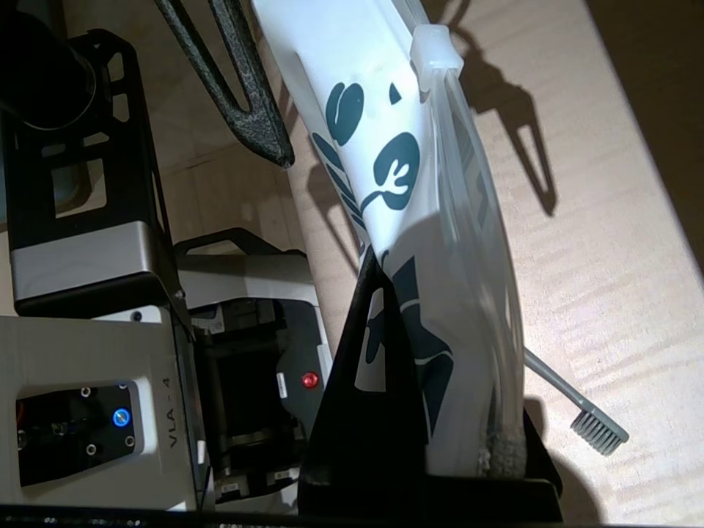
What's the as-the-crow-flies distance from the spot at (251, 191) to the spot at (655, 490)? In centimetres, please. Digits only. 104.2
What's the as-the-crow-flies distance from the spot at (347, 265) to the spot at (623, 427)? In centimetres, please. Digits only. 17.2
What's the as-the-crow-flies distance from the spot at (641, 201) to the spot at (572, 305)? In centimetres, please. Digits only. 7.2
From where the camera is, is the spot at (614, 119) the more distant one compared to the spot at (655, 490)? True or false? True.
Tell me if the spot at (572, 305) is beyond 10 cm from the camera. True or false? True.
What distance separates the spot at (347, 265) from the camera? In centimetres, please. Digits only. 28.2
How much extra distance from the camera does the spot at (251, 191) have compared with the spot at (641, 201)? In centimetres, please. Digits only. 88.9
